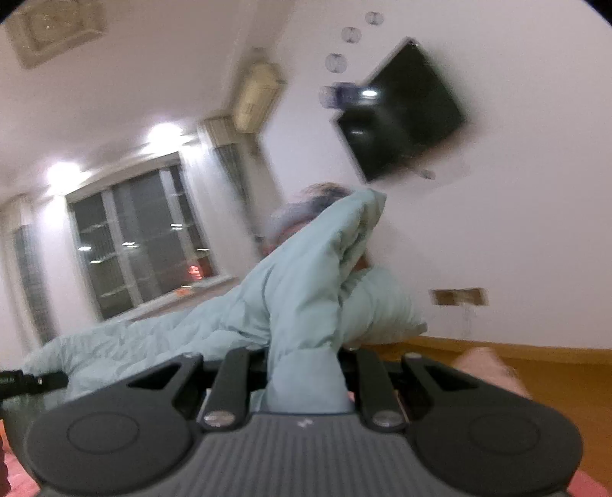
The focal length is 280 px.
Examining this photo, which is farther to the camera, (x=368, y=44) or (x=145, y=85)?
(x=145, y=85)

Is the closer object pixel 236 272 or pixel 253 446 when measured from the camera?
pixel 253 446

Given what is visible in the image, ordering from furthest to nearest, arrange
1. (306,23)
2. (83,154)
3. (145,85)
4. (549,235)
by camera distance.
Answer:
(83,154)
(145,85)
(306,23)
(549,235)

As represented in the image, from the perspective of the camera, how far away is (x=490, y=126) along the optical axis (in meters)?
0.721

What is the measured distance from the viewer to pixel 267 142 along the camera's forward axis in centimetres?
226.4

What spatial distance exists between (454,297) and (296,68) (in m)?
1.641

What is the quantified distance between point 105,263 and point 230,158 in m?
1.509

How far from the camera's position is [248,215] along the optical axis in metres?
2.379

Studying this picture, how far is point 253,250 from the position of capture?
246.3cm

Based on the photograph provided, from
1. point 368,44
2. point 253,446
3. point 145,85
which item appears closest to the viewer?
point 253,446

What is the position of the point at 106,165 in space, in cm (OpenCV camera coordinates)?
(-187.1, -94.8, 205.4)

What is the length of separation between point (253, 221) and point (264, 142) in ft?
2.376

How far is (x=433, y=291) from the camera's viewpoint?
127.9 centimetres

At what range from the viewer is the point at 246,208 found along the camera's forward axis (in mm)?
2374

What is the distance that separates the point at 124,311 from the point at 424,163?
2.548 meters

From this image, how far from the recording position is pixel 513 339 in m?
0.920

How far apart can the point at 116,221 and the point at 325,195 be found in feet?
6.532

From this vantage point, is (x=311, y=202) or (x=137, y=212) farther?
(x=137, y=212)

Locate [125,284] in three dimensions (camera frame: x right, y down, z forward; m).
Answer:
(-1.636, 0.160, 2.193)

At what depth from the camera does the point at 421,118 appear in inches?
34.53

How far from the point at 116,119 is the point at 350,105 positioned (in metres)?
1.831

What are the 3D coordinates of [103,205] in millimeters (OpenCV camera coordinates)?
(-1930, -579, 2145)

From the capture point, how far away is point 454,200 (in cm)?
99.0
